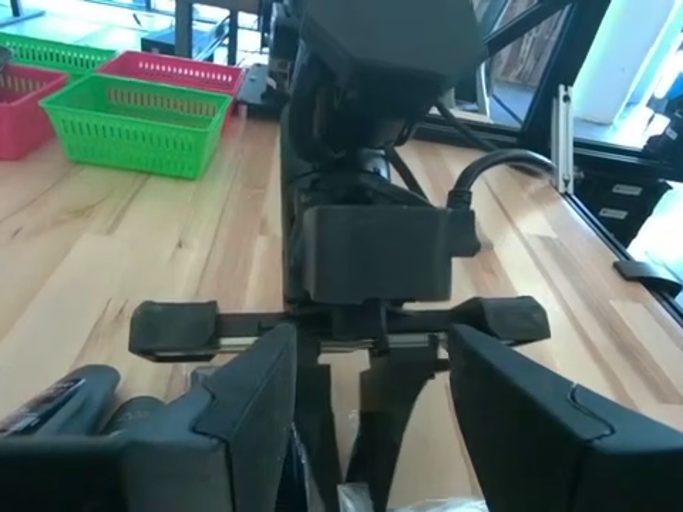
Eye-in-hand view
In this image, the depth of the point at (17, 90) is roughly 0.472 m.
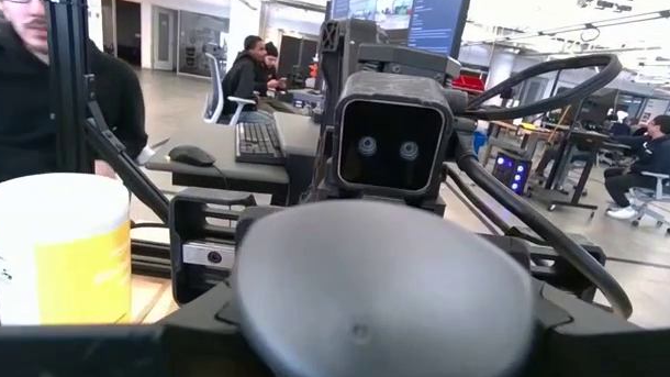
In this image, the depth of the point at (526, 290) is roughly 0.071 m.
